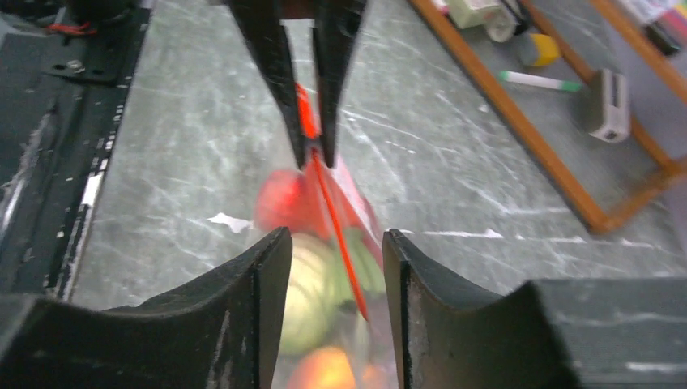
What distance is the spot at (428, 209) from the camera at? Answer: 405 millimeters
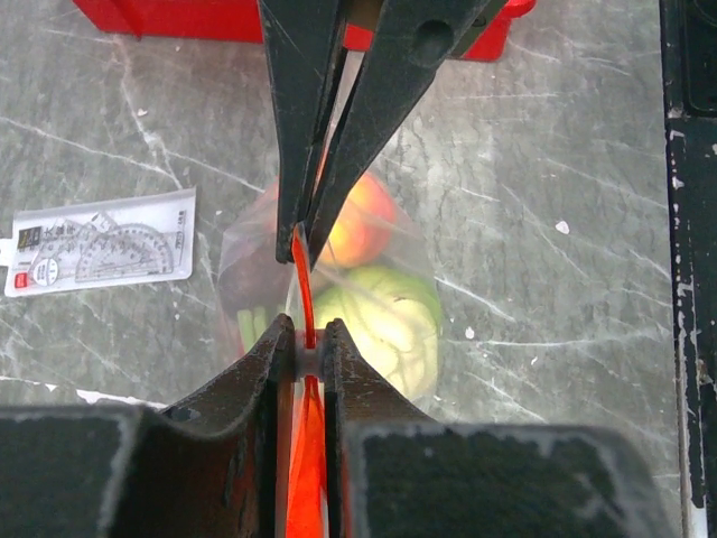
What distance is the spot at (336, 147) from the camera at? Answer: 118 millimeters
